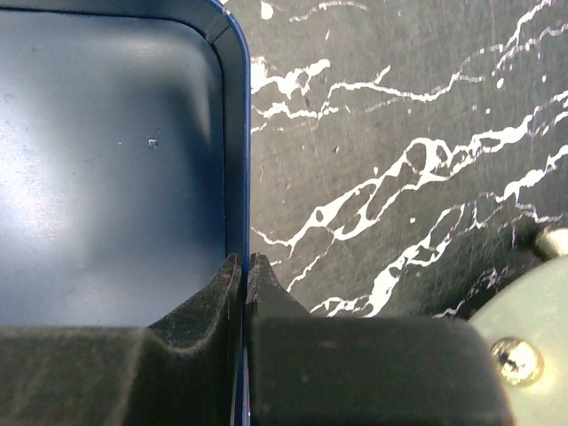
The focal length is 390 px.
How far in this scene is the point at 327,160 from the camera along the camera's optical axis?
19.1cm

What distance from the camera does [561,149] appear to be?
0.784 feet

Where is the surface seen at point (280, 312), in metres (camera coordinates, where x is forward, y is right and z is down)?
(0.086, -0.001, 0.022)

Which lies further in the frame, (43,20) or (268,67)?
(268,67)

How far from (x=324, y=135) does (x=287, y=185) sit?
0.099 ft

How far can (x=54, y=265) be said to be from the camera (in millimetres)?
162

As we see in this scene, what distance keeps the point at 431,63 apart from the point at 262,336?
197 millimetres

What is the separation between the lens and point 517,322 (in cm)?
20.5

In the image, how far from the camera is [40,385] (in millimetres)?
29

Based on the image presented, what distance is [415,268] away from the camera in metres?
0.229

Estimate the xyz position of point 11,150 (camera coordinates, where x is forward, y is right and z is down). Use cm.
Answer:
(14.5, -10.7, -2.5)

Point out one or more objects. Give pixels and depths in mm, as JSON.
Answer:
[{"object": "dark blue tray", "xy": [237, 133], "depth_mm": 153}]

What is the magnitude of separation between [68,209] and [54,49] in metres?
0.063

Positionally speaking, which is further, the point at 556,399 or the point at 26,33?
the point at 556,399

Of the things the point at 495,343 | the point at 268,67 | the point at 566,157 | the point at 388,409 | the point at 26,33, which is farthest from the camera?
the point at 566,157

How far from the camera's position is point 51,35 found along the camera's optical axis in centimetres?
13.9

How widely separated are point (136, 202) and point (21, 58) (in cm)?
6.8

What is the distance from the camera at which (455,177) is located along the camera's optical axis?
22.0 cm
